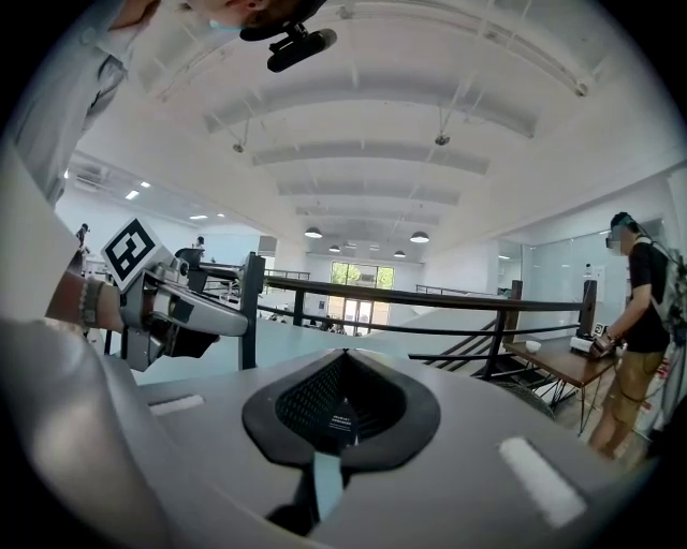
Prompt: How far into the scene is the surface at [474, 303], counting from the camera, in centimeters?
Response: About 85.2 cm

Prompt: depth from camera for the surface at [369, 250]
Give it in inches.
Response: About 245.7 in

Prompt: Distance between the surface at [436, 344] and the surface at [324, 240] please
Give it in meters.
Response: About 5.308 m

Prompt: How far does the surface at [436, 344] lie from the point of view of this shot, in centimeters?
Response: About 216.7 cm

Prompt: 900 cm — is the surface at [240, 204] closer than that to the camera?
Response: Yep

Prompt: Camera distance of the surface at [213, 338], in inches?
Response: About 5.9 in

